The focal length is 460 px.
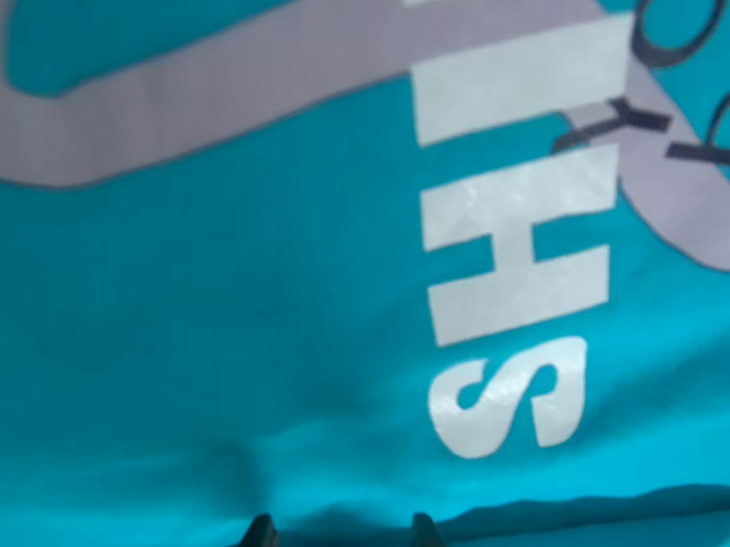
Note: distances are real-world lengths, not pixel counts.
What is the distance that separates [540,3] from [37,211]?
0.074m

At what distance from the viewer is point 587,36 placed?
0.065m

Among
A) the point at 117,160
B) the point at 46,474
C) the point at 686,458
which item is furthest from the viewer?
the point at 686,458

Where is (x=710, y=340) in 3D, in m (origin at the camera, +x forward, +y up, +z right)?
(0.098, -0.013, 0.070)

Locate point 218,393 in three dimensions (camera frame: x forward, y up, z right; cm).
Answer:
(8.4, -2.1, -2.7)

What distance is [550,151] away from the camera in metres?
0.073

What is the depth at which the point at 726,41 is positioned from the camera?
0.069m

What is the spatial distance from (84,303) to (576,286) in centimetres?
8.4

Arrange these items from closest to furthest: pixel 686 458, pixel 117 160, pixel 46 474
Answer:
pixel 117 160
pixel 46 474
pixel 686 458

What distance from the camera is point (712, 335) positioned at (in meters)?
0.097

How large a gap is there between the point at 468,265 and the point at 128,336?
59 mm

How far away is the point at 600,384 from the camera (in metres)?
0.100

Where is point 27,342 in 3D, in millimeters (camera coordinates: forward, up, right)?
(73, -11, -55)

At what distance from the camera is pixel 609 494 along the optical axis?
0.407ft

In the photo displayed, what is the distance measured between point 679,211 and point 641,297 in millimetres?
16

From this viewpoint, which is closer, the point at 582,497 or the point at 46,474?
the point at 46,474

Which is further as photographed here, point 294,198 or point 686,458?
point 686,458

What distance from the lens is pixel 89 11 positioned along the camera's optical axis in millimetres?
54

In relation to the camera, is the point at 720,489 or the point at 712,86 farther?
the point at 720,489

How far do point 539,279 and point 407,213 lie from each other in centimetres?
2.8

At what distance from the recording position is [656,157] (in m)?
0.076

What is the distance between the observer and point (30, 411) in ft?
0.256

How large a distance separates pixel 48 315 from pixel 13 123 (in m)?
0.029
